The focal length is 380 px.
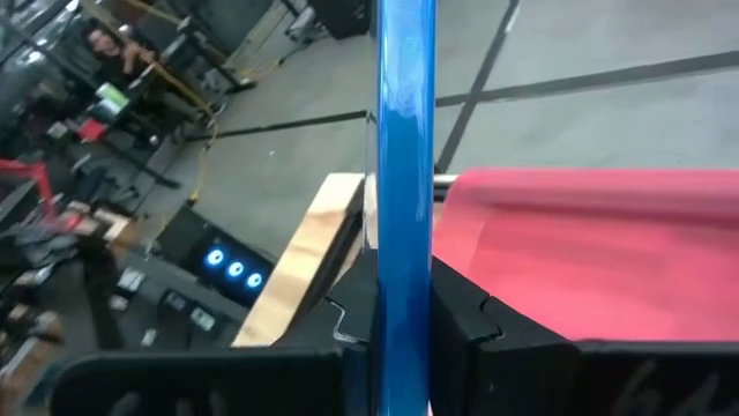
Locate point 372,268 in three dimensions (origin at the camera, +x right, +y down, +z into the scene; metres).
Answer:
(0.001, 0.015, 0.089)

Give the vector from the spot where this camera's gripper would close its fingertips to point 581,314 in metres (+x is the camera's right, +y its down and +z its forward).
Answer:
(0.162, 0.070, 0.193)

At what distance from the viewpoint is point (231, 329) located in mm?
1473

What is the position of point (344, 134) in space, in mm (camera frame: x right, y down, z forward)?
(-149, -448, 2398)

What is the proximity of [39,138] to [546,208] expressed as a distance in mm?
4599

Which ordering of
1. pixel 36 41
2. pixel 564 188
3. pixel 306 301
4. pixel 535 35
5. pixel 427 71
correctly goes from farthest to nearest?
pixel 36 41
pixel 535 35
pixel 306 301
pixel 564 188
pixel 427 71

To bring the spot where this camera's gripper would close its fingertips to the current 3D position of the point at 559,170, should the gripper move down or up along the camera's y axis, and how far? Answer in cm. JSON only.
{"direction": "up", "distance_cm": 4.8}

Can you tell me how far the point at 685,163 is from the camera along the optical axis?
114.9cm

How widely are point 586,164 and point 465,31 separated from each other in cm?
132.4

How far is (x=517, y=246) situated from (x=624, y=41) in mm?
1658

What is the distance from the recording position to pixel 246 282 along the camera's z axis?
68.08 inches

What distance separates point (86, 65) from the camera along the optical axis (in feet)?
11.690

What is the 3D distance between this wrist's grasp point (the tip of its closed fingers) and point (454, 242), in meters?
0.281

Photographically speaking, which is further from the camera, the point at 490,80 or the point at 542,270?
the point at 490,80

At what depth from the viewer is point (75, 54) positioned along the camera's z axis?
3512 millimetres

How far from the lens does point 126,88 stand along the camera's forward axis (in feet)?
11.205

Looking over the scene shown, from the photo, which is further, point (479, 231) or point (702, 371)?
point (479, 231)

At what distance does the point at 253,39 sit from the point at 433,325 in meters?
5.383

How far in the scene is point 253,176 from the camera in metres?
2.817

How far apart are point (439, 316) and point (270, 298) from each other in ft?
1.636

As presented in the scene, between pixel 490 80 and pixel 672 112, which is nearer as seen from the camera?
pixel 672 112

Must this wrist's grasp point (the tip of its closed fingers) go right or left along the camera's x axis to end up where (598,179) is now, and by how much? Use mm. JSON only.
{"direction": "right", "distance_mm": 176}

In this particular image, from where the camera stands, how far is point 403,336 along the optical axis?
80mm

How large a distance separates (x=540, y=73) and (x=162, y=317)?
7.239 feet

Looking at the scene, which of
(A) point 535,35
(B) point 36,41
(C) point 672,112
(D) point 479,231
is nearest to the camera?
(D) point 479,231

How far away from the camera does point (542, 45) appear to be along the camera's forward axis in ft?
5.947

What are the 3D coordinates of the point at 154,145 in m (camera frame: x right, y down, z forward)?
(-2.389, -0.669, 4.172)
